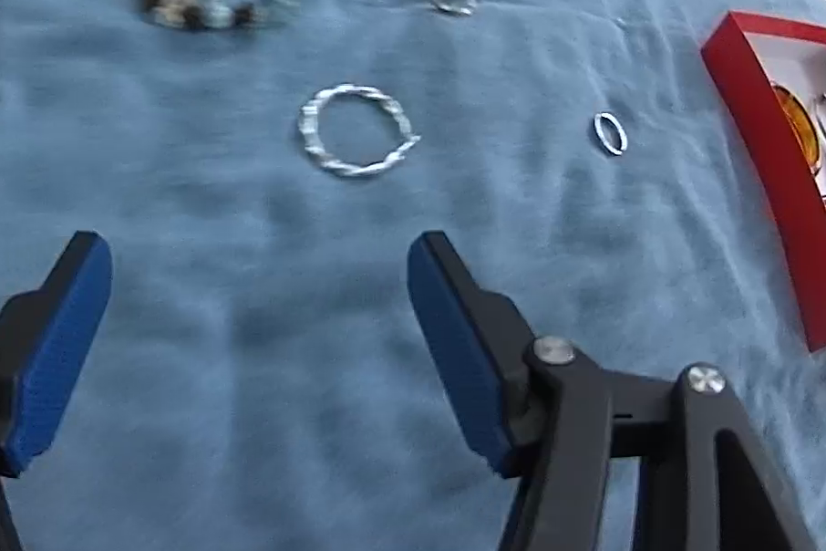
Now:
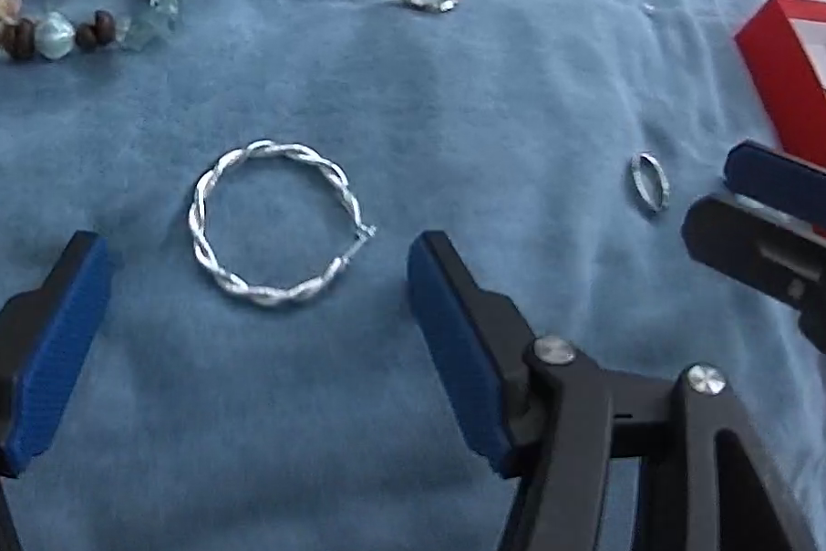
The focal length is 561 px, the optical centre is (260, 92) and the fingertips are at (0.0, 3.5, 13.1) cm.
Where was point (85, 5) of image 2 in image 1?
out of view
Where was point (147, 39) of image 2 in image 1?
[275, 21]
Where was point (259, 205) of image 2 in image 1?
[345, 120]
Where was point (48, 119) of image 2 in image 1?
[210, 64]
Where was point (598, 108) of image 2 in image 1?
[570, 81]
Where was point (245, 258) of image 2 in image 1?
[337, 149]
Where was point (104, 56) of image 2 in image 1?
[244, 29]
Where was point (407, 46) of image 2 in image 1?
[438, 34]
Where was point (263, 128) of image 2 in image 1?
[349, 75]
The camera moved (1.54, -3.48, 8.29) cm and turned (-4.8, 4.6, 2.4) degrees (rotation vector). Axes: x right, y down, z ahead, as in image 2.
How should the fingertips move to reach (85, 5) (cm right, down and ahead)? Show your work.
In image 1: out of view, so can't triangulate
Estimated depth ≈ 14.9 cm
Right of the camera ≈ -4.9 cm
Down from the camera ≈ -2.4 cm
From the fingertips = (right, down, depth) − fingertips = (-4.9, -2.4, 14.9) − (0.0, 3.5, 13.1) = (-4.9, -5.9, 1.8) cm
Between the fingers? no
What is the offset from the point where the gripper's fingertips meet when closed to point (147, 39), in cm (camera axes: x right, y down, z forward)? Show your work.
In image 1: (275, 21)
Lens distortion: small
Without the rotation = (275, 21) rotated by (4.8, -4.6, -2.4) degrees = (226, -27)
Parallax in x = 226 − 147 = 79 px
Pixels from centre = 226 − 260 = -34 px
Depth = (focal length × move right − pixels from centre × move ahead) / parallax = (561 × 1.54 − (-34) × 8.29) / 79 = (863.94 − (-281.86)) / 79 = 1145.8 / 79 = 14.5 cm
Right of the camera = (x − centre x) × depth / focal length = (147 − 260) × 14.5 / 561 = -2.9 cm
Down from the camera = (y − centre y) × depth / focal length = (39 − 92) × 14.5 / 561 = -1.4 cm
From the fingertips = (right, down, depth) − fingertips = (-2.9, -1.4, 14.5) − (0.0, 3.5, 13.1) = (-2.9, -4.9, 1.4) cm
Between the fingers? no
